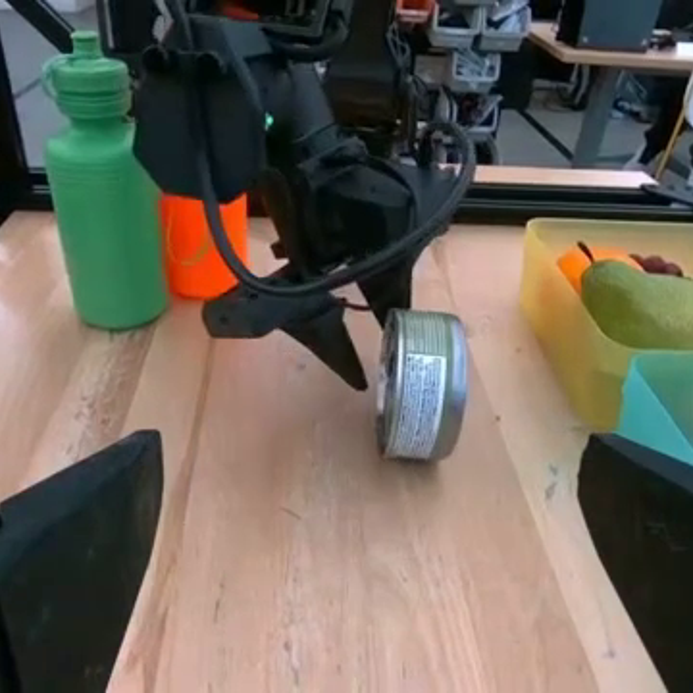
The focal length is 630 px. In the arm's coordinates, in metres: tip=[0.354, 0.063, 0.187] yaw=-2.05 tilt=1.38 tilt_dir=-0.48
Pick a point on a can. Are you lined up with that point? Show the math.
Can: pixel (422, 374)
Spot straight below the gripper: below the picture
Offset right in the picture ~ 0.049 m
Offset up in the picture ~ 0.181 m
Picture right, in the arm's axes = (cos(yaw), sin(yaw)) = (cos(-2.05), sin(-2.05)) = (-0.461, -0.887)
Picture up, in the arm's axes = (-sin(yaw), cos(yaw)) = (0.887, -0.461)
Move = offset right * picture right + offset up * picture up = 0.049 * (-0.461, -0.887) + 0.181 * (0.887, -0.461) = (0.138, -0.127) m
Target = tip + move = (0.354, 0.063) + (0.138, -0.127) = (0.492, -0.064) m
Distance to move = sqrt(0.138**2 + (-0.127)**2) = 0.188 m
Lined up (within 0.02 m)? 0.188 >= 0.02, so no
